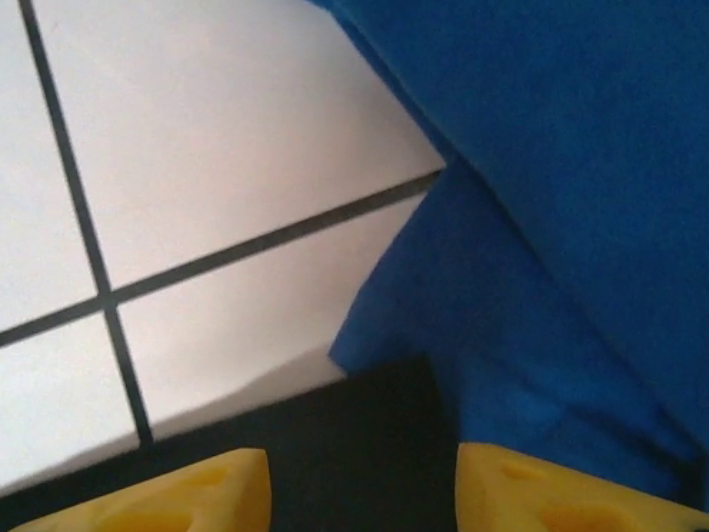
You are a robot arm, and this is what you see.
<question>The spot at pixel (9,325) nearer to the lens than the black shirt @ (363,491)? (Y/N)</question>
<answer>N</answer>
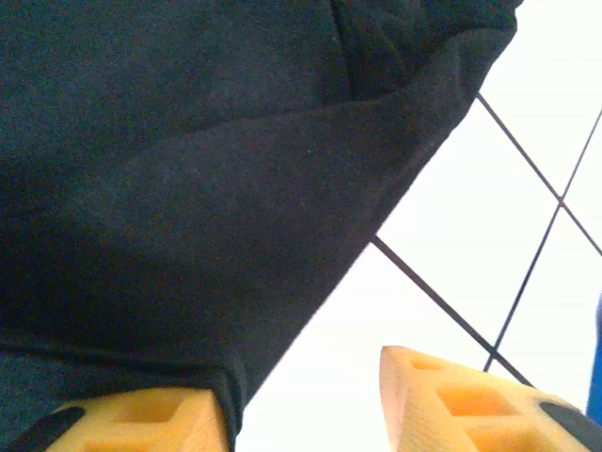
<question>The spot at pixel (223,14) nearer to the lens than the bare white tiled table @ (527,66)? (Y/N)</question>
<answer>Y</answer>
